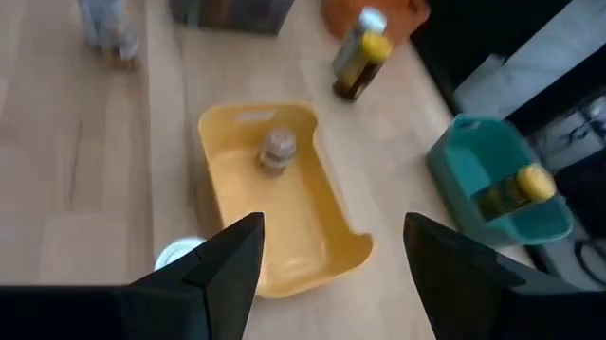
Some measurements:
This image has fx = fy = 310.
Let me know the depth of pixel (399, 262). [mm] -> 397 millimetres.
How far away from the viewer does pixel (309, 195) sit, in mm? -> 396 millimetres.
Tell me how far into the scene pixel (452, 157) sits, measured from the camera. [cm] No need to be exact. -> 53 centimetres.
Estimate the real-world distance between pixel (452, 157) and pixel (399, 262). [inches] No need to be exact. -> 9 inches.
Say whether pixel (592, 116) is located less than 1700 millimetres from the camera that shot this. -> No.
